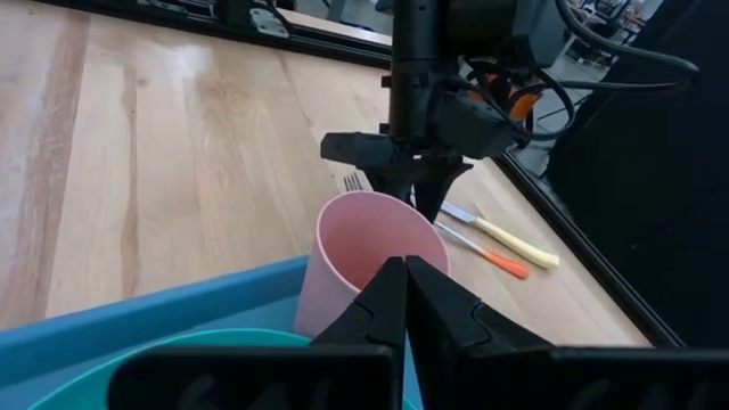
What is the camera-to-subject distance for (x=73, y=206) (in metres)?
0.27

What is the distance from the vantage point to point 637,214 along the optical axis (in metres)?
2.35

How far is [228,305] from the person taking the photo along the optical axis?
0.831 feet

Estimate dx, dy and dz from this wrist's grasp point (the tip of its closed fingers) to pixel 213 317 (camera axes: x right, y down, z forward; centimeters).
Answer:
(-11.4, 5.7, 14.0)

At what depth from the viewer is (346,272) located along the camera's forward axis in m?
0.26

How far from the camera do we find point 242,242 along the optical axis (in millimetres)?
305

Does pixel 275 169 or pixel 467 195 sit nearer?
pixel 275 169

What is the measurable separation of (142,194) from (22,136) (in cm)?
10.9

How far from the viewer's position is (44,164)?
28.8 centimetres

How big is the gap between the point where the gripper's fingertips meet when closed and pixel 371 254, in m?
0.14

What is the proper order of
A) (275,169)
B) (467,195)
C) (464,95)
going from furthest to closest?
1. (467,195)
2. (275,169)
3. (464,95)

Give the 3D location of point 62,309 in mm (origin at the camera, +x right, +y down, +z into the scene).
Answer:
(-185, 62, 222)

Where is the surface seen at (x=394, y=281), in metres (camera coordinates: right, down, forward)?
(0.007, 0.017, 0.086)

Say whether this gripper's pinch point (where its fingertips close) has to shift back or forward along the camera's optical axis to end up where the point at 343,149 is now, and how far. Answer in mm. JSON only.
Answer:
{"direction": "forward", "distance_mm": 161}

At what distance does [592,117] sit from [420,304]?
338.5cm

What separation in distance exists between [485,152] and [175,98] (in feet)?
1.11

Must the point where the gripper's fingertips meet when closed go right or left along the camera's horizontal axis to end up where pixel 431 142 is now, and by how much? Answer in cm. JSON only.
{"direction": "right", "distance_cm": 4.4}

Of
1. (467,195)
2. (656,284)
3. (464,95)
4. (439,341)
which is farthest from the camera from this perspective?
(656,284)

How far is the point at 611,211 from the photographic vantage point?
98.74 inches

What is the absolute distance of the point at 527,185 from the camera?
0.54 m

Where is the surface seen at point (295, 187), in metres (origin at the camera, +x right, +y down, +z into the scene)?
(-0.072, -0.020, 0.376)

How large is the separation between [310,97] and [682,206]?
251.3cm

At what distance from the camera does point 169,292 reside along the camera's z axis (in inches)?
9.08

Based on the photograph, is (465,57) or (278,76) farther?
(278,76)

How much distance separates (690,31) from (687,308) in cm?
175.8

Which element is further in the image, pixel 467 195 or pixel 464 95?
pixel 467 195

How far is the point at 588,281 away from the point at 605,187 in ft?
8.53
